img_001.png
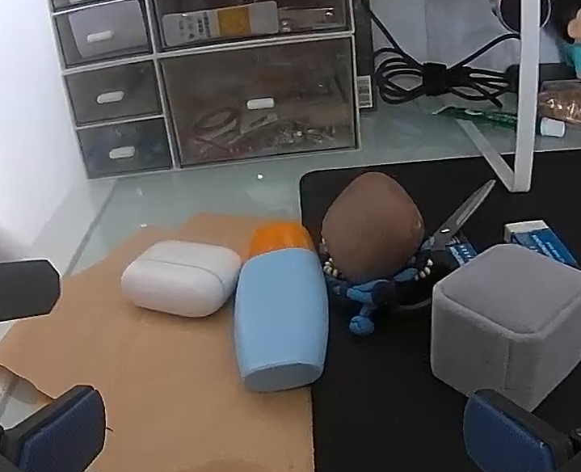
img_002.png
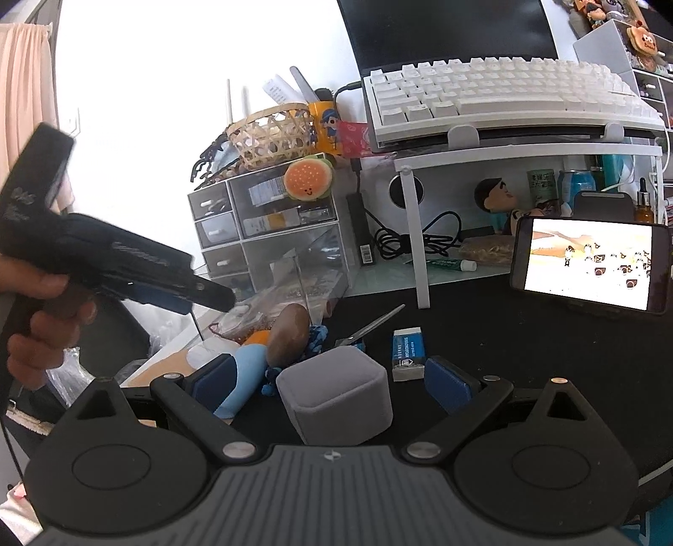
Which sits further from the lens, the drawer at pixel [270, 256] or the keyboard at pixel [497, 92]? the drawer
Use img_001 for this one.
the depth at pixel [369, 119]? 50.9cm
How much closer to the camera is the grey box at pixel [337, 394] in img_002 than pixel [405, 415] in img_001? 6.7cm
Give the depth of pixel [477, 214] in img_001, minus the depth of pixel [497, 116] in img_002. 11.5cm
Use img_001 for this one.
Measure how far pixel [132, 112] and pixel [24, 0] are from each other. 22.9cm
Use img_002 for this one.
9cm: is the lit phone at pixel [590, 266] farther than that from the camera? yes
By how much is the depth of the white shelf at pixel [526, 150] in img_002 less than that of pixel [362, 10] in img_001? 24.8cm
